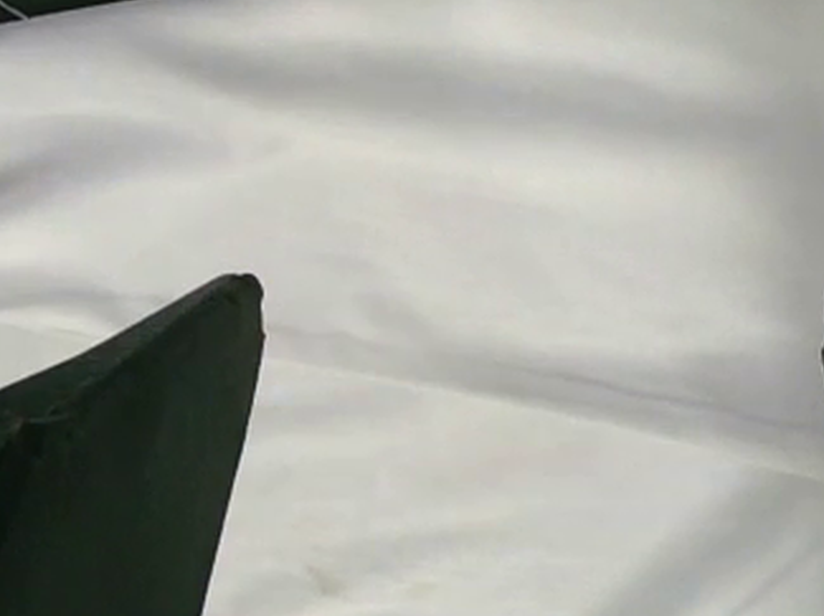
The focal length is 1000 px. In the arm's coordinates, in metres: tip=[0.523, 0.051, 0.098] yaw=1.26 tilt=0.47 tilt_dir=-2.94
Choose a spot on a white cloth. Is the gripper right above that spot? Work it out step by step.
White cloth: at (546, 198)
Spot straight below the gripper: (629, 97)
Error right in the image ≈ -0.020 m
Error up in the image ≈ -0.030 m
Image right, in the arm's axes = (cos(yaw), sin(yaw)) = (cos(1.26), sin(1.26)) = (0.306, 0.952)
Image up, in the arm's axes = (-sin(yaw), cos(yaw)) = (-0.952, 0.306)
Move = error right * image right + error up * image up = -0.020 * (0.306, 0.952) + (-0.030) * (-0.952, 0.306) = (0.022, -0.028) m
Target = tip + move = (0.523, 0.051) + (0.022, -0.028) = (0.545, 0.023) m
Distance to move = sqrt(0.022^2 + (-0.028)^2) = 0.036 m
Lined up (within 0.02 m)? 0.036 >= 0.02, so no
